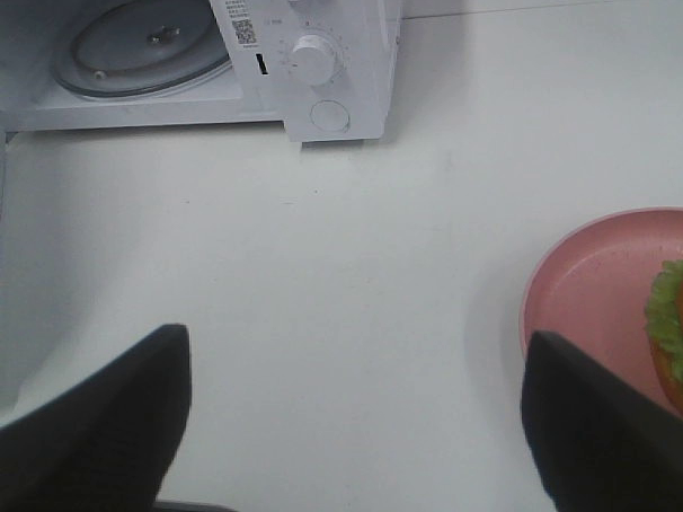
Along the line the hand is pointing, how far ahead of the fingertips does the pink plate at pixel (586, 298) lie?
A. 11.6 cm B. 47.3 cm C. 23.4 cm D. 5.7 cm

C

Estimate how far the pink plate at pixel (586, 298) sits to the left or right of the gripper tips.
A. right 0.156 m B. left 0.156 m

A

